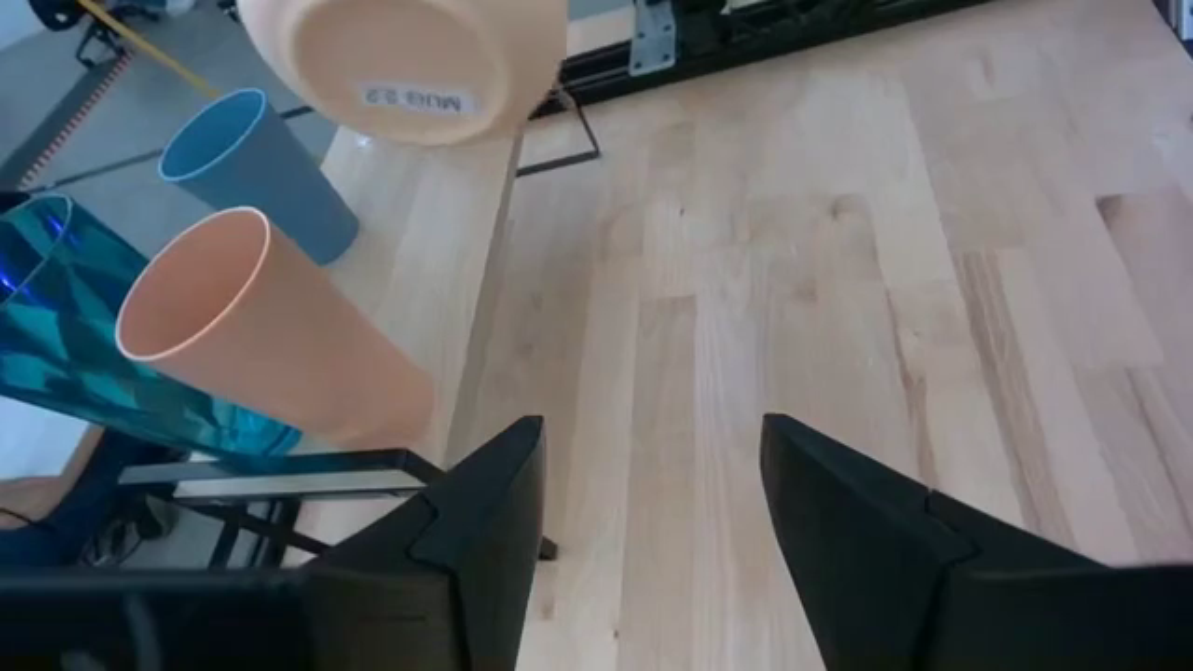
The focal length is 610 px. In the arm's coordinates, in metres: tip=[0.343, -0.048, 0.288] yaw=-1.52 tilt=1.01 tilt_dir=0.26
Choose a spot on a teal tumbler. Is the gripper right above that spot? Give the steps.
Teal tumbler: pixel (71, 269)
Spot straight below the gripper: (787, 667)
Gap right in the image ≈ -0.250 m
Gap up in the image ≈ 0.124 m
Image right, in the arm's axes = (cos(yaw), sin(yaw)) = (cos(-1.52), sin(-1.52)) = (0.051, -0.999)
Image up, in the arm's axes = (-sin(yaw), cos(yaw)) = (0.999, 0.051)
Move = gap right · image right + gap up · image up = -0.250 · (0.051, -0.999) + 0.124 · (0.999, 0.051) = (0.111, 0.256) m
Goal = tip + move = (0.343, -0.048) + (0.111, 0.256) = (0.454, 0.208) m
Distance to move = √(0.111² + 0.256²) = 0.279 m
Lined up (within 0.02 m)? 0.279 ≥ 0.02, so no
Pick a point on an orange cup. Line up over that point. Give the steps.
Orange cup: pixel (237, 319)
Spot straight below the gripper: (787, 667)
Gap right in the image ≈ -0.165 m
Gap up in the image ≈ 0.089 m
Image right, in the arm's axes = (cos(yaw), sin(yaw)) = (cos(-1.52), sin(-1.52)) = (0.051, -0.999)
Image up, in the arm's axes = (-sin(yaw), cos(yaw)) = (0.999, 0.051)
Move = gap right · image right + gap up · image up = -0.165 · (0.051, -0.999) + 0.089 · (0.999, 0.051) = (0.080, 0.169) m
Goal = tip + move = (0.343, -0.048) + (0.080, 0.169) = (0.423, 0.121) m
Distance to move = √(0.080² + 0.169²) = 0.187 m
Lined up before the move (within 0.02 m)? 0.187 ≥ 0.02, so no
